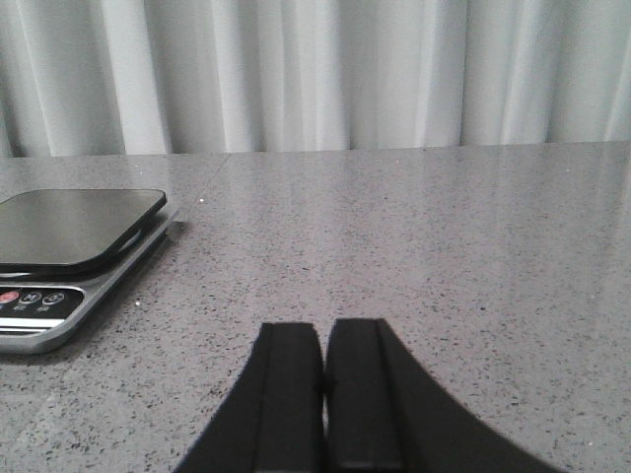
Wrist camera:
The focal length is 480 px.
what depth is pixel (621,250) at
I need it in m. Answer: 0.372 m
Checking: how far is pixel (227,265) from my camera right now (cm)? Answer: 37.2 cm
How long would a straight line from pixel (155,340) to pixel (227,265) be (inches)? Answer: 3.8 in
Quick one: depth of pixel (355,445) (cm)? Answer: 7.3 cm
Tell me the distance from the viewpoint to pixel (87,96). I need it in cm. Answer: 73.2 cm
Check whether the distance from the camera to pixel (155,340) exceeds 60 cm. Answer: no
